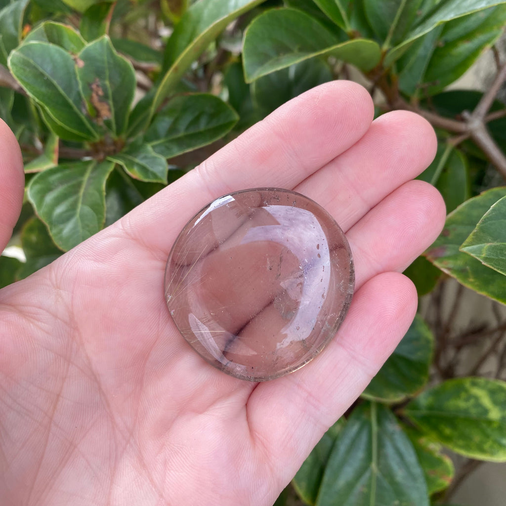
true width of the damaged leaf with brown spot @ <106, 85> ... 2 centimeters.
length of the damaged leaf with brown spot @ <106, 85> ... 4 centimeters.
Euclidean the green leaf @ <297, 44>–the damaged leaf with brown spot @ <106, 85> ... 8 centimeters.
